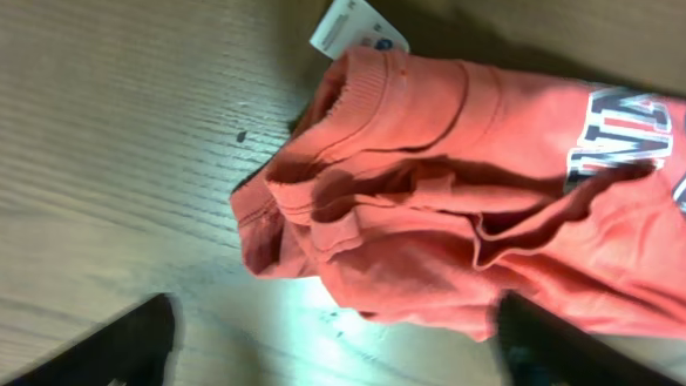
| TCP to the white label along tool axis | 11.0 centimetres |
| hand lateral shift for the white label | right by 0.8 centimetres |
| tool-frame up/down offset to the white label | up by 5.8 centimetres |
